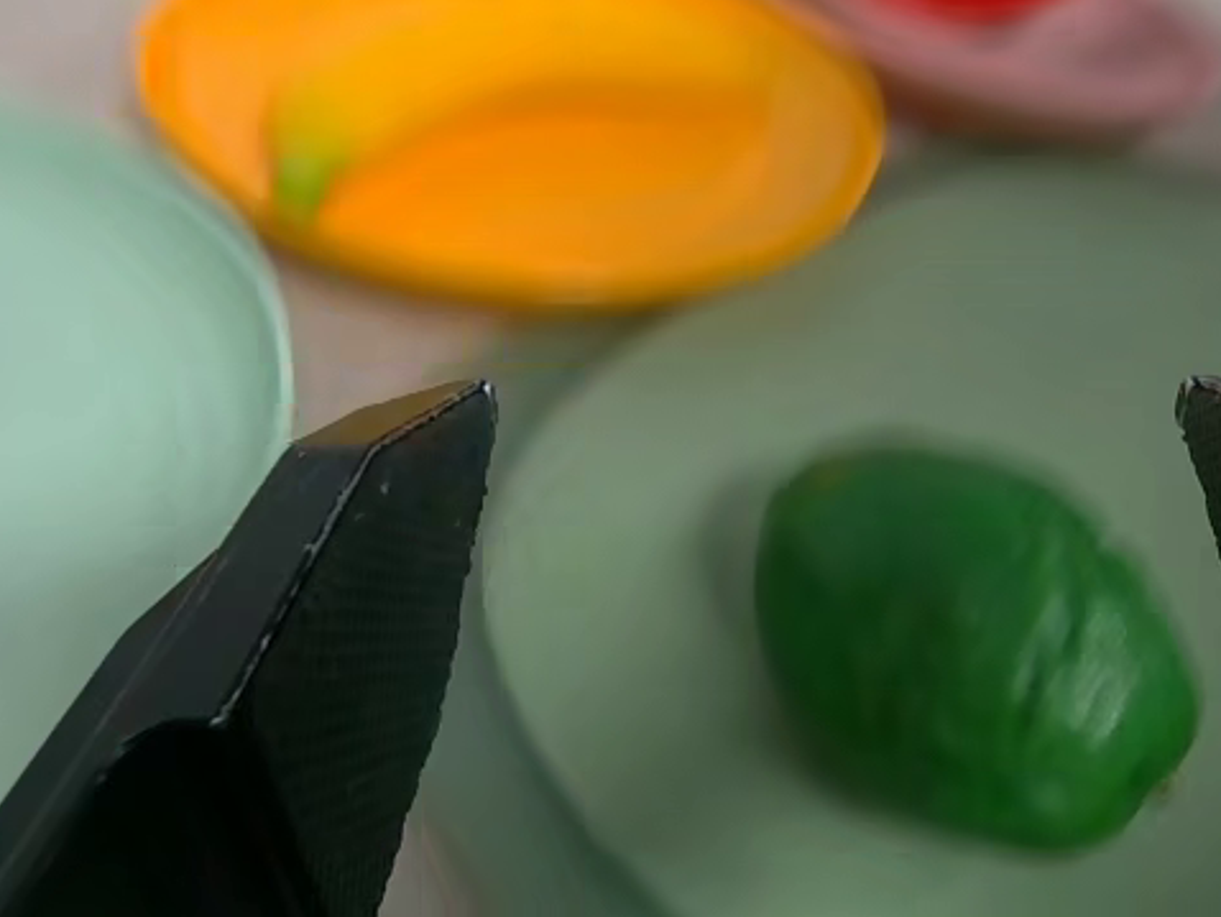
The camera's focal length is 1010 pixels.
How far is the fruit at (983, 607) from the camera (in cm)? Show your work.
Physical size ≈ 5.3 cm
Edges: (930, 821), (1018, 469)
Apparent size = sqrt((1018 - 930)^2 + (821 - 469)^2) = 363 px
Depth = focal length * physical size / apparent size = 1010 * 5.3 / 363 = 14.7 cm
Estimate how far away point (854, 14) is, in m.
0.385
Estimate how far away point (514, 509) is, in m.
0.184
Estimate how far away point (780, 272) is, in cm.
25.4
